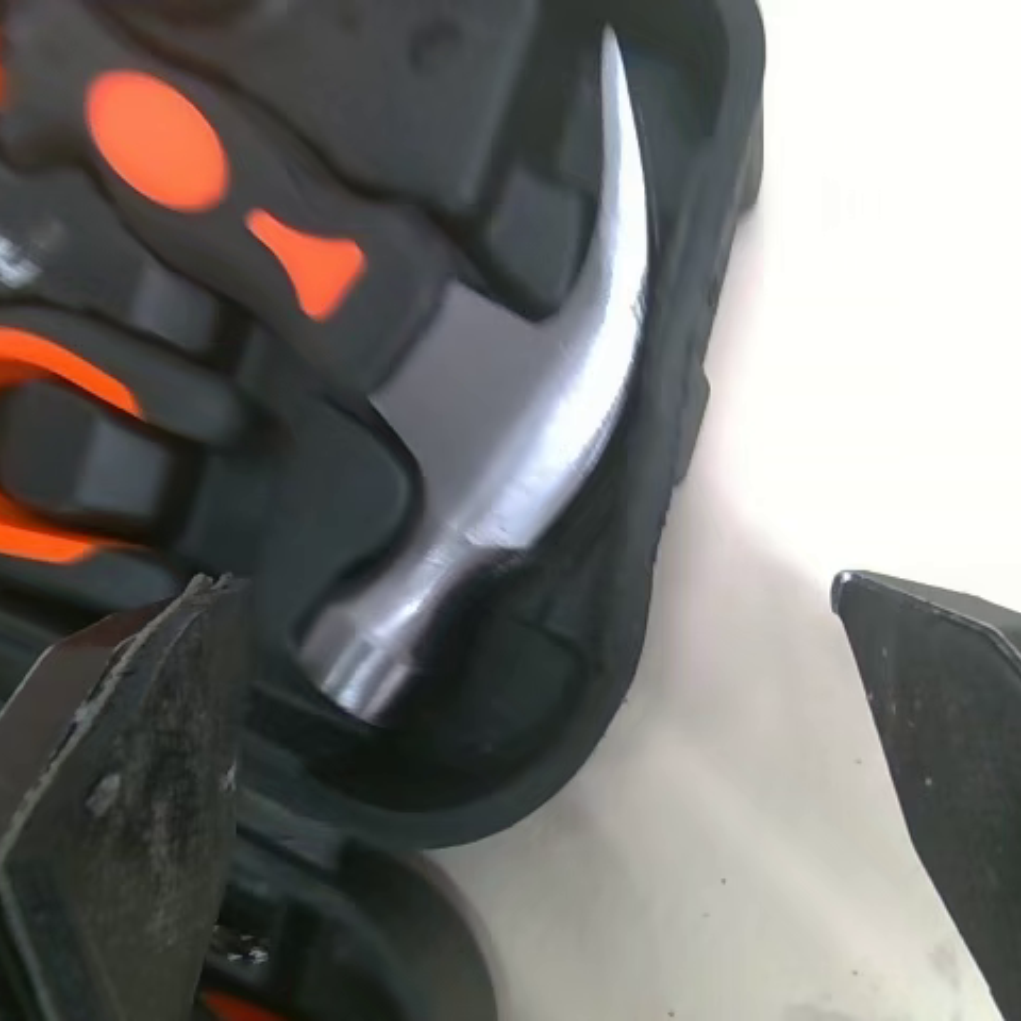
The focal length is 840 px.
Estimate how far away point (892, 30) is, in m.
0.14
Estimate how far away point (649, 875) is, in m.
0.13
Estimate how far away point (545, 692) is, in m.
0.12
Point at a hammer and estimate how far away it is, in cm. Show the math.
Pixel: (492, 466)
Edge pixels: (319, 686), (644, 181)
Size in pixels = √((644 − 319)² + (686 − 181)²) = 601 px
Real size ≈ 8.7 cm
Distance = focal length × real size / size in pixels = 840 × 8.7 / 601 = 12.2 cm
